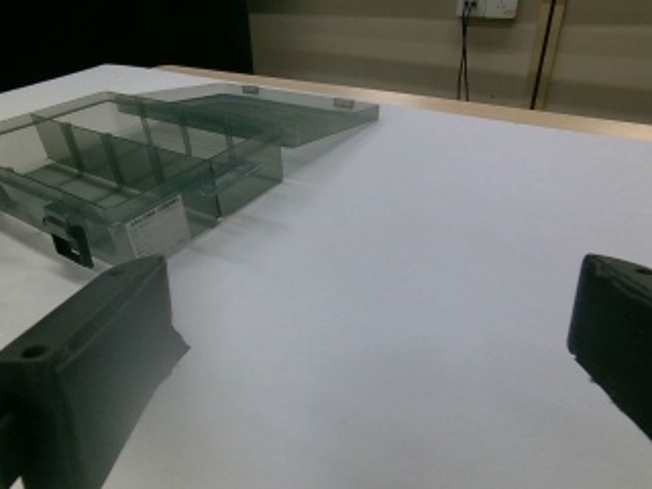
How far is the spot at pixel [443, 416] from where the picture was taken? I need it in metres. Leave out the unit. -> 0.155
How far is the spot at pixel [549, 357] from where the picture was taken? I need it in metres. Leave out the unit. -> 0.172
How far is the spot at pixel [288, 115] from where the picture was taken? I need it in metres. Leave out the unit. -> 0.424
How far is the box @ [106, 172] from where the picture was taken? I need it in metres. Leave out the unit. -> 0.317
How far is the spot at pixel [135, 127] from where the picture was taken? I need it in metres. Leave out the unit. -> 0.382
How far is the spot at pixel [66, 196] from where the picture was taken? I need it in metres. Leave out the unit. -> 0.221
